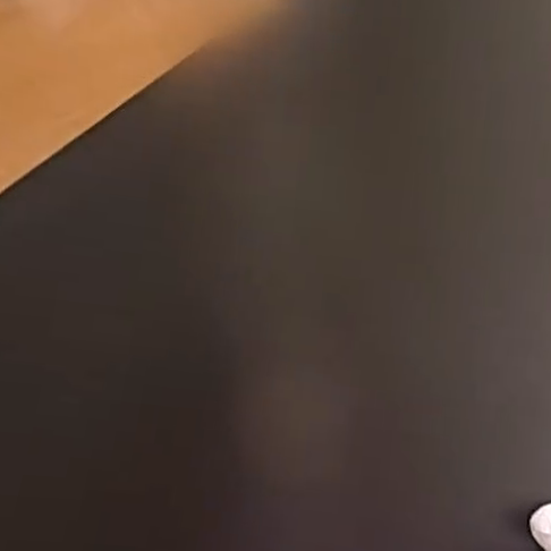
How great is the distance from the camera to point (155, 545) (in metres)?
0.560

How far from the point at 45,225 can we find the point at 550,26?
445mm

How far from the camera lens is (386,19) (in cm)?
62.2

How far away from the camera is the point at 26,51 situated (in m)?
0.846

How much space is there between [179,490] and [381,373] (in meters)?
0.204

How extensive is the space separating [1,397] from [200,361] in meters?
0.165

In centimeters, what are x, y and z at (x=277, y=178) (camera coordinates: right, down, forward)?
(0.3, -8.9, 62.9)

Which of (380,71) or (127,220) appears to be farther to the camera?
(380,71)

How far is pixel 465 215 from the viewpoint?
0.633m

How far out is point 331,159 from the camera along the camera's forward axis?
2.097 ft

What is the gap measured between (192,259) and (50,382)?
0.152 metres

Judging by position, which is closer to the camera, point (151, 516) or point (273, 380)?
point (151, 516)

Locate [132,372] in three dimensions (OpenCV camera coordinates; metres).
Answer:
(-0.114, 0.076, 0.566)

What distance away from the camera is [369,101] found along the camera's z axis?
0.638 metres

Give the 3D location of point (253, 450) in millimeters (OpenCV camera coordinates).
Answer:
(-18, 149, 603)

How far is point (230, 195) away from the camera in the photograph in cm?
61.4

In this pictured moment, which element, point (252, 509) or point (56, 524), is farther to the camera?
point (252, 509)

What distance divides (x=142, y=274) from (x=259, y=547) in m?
0.246

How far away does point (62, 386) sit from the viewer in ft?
1.727

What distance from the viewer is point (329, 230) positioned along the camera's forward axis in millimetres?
640

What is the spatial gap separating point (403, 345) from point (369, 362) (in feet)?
0.116
